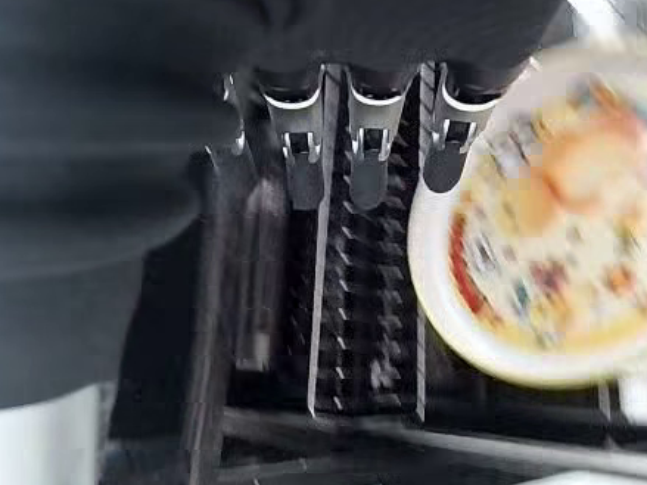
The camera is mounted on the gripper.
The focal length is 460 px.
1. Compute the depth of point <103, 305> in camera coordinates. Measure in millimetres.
about 68 mm
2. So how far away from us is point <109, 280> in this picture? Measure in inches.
about 2.6 in
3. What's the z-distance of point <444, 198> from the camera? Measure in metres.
about 0.316 m
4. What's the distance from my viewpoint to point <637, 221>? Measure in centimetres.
about 25.2 cm
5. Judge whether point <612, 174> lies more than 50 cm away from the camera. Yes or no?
no
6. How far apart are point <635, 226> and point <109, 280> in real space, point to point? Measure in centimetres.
about 27.3 cm
